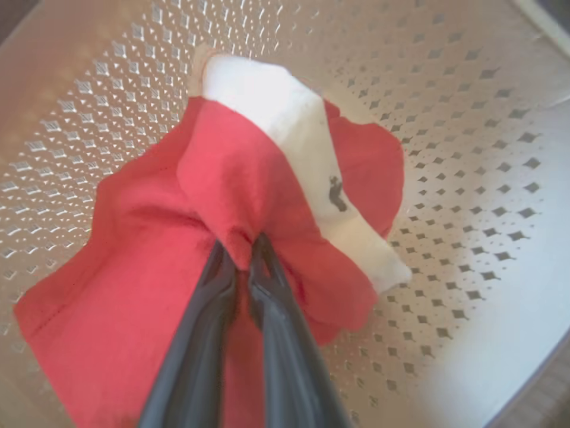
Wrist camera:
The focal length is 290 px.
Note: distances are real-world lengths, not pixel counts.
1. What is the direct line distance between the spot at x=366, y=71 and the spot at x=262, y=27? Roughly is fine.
7cm.
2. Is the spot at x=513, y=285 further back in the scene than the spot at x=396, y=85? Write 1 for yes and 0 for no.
0
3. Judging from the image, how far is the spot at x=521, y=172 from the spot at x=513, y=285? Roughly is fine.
6cm.
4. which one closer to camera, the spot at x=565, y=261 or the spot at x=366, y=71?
The spot at x=565, y=261.
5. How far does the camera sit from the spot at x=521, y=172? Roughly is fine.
15cm.
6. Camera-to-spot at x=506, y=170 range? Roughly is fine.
16cm.
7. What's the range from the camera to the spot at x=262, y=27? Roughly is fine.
17cm.
